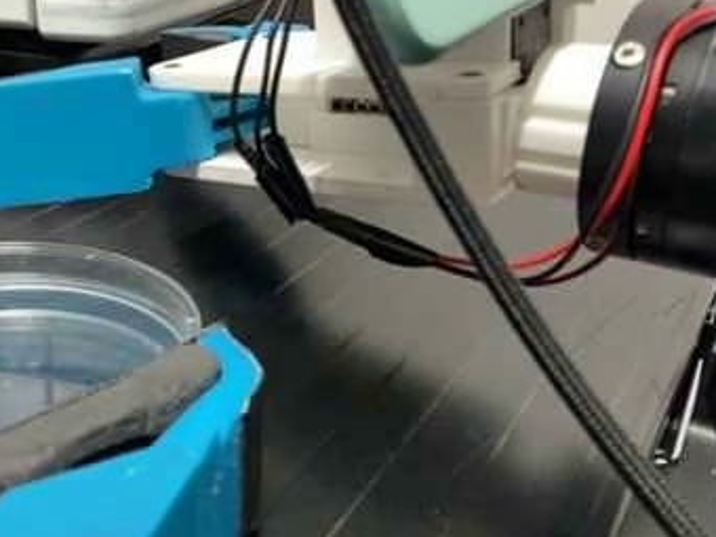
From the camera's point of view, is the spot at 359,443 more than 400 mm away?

no

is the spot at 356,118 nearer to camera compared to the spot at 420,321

yes

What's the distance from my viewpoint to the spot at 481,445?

about 204 mm

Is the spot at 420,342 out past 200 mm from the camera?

yes

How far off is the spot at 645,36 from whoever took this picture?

about 184 mm

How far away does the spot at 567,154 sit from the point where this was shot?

about 196 mm

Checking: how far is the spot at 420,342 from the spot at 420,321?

about 11 mm

